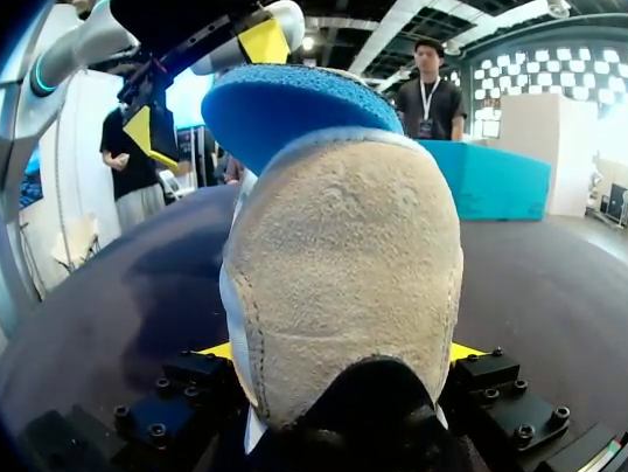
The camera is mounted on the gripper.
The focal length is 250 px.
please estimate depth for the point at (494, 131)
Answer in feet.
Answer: From the lens, the point at (494, 131) is about 13 ft away.
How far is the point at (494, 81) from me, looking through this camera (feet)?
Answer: The point at (494, 81) appears at a camera distance of 12 ft.
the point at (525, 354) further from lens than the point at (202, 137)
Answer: No
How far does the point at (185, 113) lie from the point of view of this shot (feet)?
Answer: Looking through the camera, the point at (185, 113) is about 6 ft away.
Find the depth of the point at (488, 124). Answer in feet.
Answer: Seen from the camera, the point at (488, 124) lies at a depth of 13 ft.
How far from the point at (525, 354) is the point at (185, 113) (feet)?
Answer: The direct distance between the point at (185, 113) and the point at (525, 354) works out to 8 ft.
